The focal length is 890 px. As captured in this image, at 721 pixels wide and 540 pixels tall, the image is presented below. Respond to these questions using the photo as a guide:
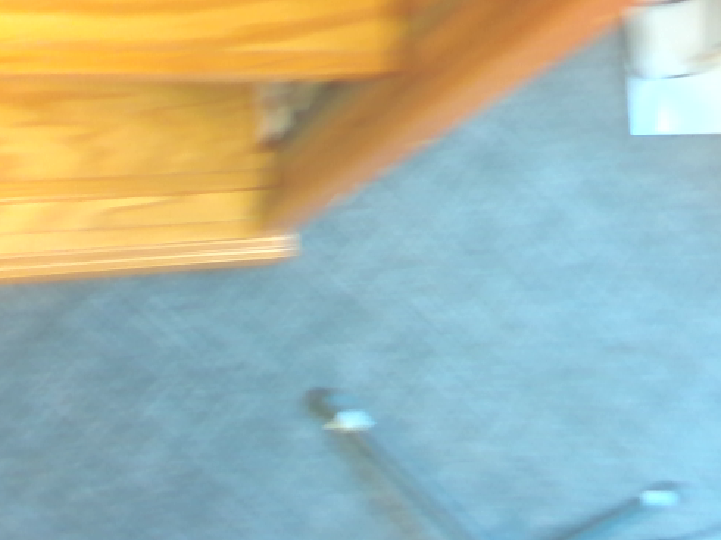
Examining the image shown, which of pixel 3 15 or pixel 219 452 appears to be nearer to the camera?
pixel 3 15

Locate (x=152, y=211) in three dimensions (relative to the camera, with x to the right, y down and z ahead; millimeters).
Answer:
(-234, -66, 998)

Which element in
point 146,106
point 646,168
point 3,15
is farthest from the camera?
point 646,168

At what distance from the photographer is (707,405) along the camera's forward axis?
1.388 metres

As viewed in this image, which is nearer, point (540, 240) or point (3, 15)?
point (3, 15)

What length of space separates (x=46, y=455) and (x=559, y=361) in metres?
0.705

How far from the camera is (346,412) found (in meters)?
1.168

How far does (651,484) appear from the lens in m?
1.336

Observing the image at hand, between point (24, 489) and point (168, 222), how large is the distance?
33.9cm

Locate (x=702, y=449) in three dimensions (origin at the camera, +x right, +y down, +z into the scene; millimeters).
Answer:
(518, 272, 1376)

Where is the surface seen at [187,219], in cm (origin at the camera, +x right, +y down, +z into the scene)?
(-19.7, -5.7, 101.5)

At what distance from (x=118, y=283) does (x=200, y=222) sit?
13.7 cm

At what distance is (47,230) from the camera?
955mm

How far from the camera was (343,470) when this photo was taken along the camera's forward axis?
1.165 meters

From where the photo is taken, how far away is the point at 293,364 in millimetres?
1148

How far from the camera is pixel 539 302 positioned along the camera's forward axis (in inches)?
50.98

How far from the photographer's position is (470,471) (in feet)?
4.018

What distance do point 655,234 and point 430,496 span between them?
0.539 meters

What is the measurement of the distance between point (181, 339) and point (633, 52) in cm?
79.5

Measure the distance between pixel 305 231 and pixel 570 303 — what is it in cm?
41.9

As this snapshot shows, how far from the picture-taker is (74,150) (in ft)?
3.163

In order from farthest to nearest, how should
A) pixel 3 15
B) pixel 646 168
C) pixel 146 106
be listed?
pixel 646 168 > pixel 146 106 > pixel 3 15

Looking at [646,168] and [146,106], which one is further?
[646,168]
